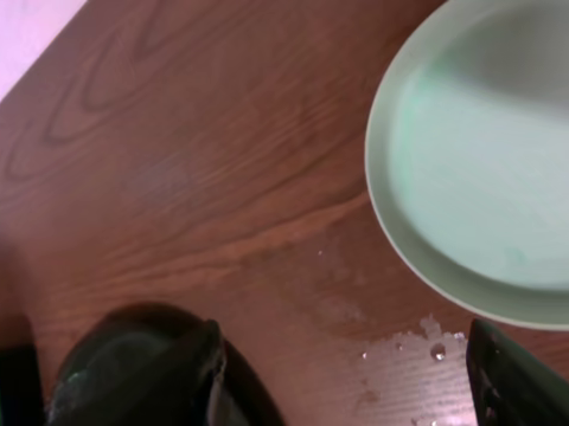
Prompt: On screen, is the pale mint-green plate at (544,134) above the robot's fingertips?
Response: Yes.

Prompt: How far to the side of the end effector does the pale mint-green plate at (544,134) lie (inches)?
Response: Approximately 4.4 inches to the right.

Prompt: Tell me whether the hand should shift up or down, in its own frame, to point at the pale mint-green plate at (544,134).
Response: It's up in the gripper's frame.

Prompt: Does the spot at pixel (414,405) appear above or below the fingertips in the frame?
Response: The spot at pixel (414,405) appears below the fingertips in the frame.

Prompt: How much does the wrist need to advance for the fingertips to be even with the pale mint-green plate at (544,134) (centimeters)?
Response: Something like 13.8 centimeters.

